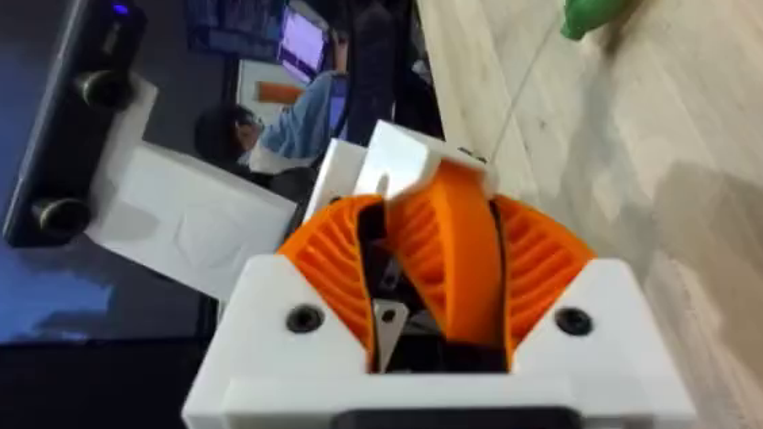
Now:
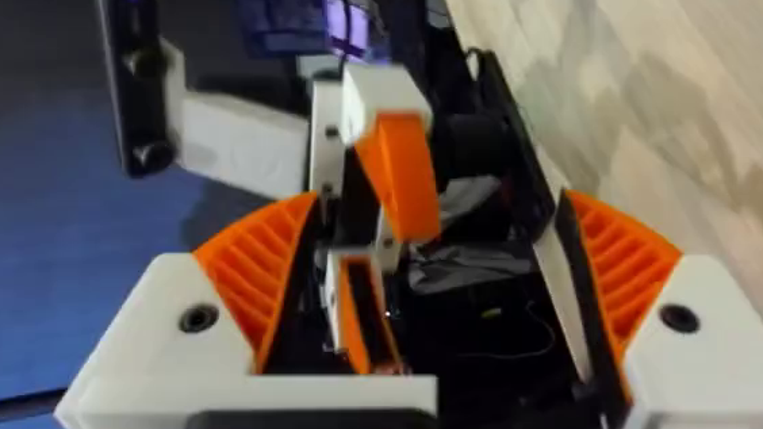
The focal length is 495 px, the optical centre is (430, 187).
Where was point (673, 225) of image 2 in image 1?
out of view
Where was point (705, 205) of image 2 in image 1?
out of view
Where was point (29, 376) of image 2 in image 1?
out of view
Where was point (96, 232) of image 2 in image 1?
out of view
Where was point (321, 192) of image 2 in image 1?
hidden
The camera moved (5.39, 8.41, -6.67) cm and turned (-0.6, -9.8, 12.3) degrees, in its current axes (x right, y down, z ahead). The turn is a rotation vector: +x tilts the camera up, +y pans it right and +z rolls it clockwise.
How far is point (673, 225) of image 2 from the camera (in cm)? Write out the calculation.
Match in image 1: out of view, so can't triangulate
Depth by eye ≈ 27.6 cm
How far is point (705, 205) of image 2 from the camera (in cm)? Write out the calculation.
Match in image 1: out of view, so can't triangulate
Depth by eye ≈ 25.0 cm
